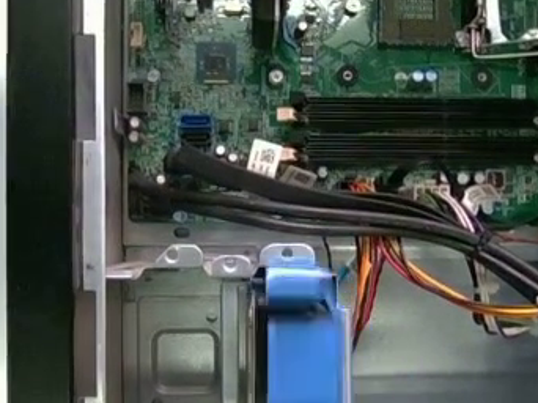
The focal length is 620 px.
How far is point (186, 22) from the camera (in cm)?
33.6
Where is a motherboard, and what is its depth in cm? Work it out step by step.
Pixel: (302, 2)
Endpoints: (128, 34), (487, 37)
Apparent size = √((487 - 128)² + (37 - 34)²) = 359 px
Real size ≈ 19.4 cm
Depth = focal length × real size / apparent size = 620 × 19.4 / 359 = 33.5 cm
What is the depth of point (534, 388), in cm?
35.9
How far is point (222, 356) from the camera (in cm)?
34.6
